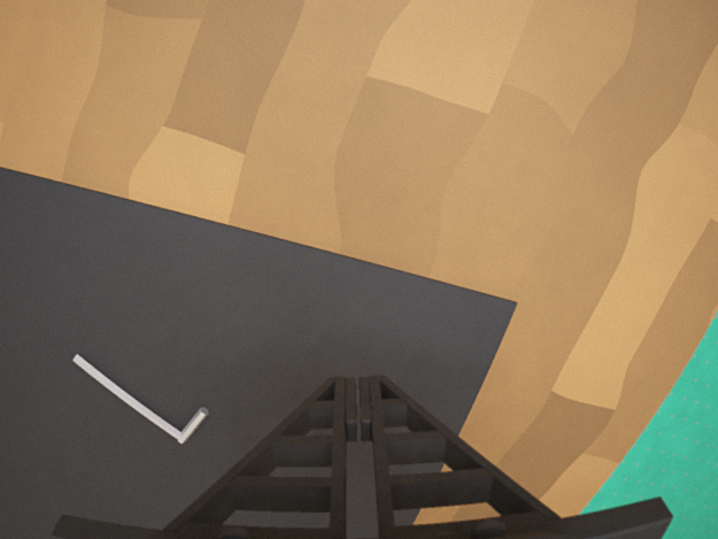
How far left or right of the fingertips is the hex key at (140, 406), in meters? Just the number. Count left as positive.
+0.090
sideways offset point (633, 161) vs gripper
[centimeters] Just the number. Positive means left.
-9.8
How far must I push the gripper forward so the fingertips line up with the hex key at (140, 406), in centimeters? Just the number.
5.8
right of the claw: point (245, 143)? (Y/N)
N
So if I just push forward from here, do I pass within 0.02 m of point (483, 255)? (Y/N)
N
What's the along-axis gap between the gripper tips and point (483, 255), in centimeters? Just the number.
5.7
